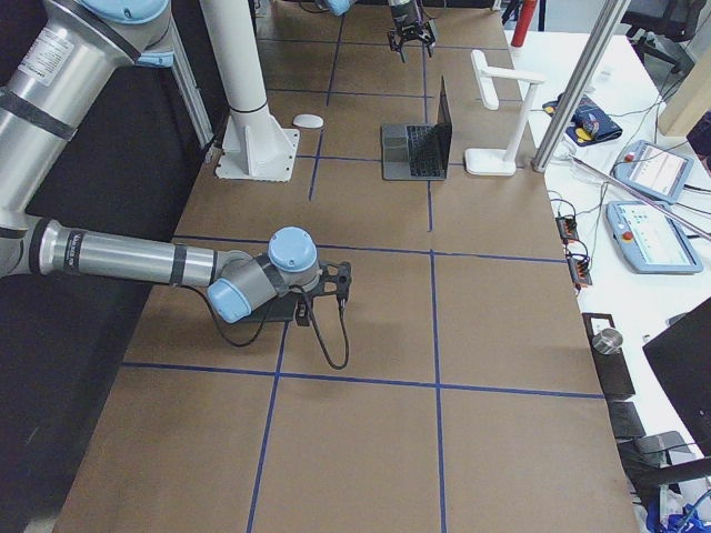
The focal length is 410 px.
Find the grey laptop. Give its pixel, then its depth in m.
(410, 150), 1.493 m
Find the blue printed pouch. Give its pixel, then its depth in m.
(589, 122), 1.721 m
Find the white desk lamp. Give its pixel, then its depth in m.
(502, 161), 1.442 m
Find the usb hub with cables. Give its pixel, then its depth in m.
(567, 223), 1.387 m
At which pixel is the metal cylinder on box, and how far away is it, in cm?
(608, 341), 108.2 cm
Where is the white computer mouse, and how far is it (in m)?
(301, 120), 1.581 m
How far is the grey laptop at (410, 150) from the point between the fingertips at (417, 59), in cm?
30.8
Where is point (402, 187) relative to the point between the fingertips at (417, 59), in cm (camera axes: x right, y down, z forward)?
-3.3, 38.2, 10.8
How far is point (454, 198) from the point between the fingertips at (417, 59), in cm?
45.4
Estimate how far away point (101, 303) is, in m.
1.087
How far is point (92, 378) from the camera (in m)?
1.086
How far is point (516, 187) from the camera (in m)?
1.399
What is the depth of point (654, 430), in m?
1.044
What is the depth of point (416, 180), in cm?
141.2
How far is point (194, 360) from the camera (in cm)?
104.4
